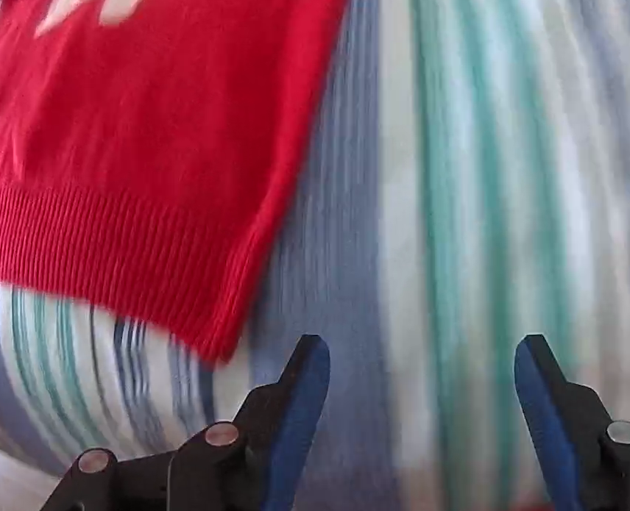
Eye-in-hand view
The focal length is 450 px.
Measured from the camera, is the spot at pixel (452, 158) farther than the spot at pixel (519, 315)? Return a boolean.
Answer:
True
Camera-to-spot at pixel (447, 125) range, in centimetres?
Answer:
About 16.7 cm.
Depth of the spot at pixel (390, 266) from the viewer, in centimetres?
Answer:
About 15.9 cm.
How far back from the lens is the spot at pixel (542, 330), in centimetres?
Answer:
About 13.7 cm.
